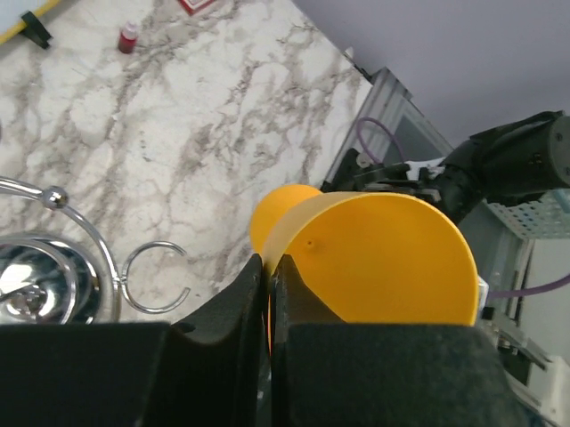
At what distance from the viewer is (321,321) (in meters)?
0.077

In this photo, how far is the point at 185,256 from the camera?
18.79 inches

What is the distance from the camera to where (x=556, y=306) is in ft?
3.155

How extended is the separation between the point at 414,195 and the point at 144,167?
0.344m

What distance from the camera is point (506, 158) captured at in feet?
0.985

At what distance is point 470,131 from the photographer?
75.5 centimetres

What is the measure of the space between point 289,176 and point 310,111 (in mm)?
130

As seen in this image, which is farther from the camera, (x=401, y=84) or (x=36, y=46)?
(x=401, y=84)

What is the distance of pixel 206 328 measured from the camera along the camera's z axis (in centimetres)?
7.2

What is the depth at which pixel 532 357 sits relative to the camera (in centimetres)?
83.4

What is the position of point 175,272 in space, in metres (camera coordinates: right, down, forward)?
(-0.151, 0.073, 0.468)

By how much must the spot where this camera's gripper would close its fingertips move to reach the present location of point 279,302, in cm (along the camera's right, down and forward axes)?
(0.5, 0.4, -5.6)

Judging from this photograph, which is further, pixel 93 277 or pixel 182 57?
pixel 182 57

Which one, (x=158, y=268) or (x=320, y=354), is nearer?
(x=320, y=354)

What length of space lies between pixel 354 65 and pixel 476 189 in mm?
452

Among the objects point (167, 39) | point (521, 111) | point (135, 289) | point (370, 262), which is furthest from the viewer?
point (521, 111)

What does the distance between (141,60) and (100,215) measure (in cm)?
22.0

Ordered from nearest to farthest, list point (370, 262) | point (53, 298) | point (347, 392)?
point (347, 392) < point (370, 262) < point (53, 298)

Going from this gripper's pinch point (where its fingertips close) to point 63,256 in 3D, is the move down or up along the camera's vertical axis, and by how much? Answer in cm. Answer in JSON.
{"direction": "down", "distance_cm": 2.5}

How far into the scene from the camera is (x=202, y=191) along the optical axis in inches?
19.65

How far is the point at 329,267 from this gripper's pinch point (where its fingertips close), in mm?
61

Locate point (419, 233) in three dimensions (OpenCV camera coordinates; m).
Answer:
(0.060, 0.007, 0.159)

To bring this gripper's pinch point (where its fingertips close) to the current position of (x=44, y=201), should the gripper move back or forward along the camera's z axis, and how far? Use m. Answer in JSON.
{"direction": "forward", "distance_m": 0.039}

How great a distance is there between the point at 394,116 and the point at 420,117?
0.269 ft

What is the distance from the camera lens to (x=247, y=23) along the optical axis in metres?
0.569

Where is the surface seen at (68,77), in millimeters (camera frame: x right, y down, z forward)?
(-272, -174, 427)

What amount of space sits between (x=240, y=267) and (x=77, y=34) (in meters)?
0.372
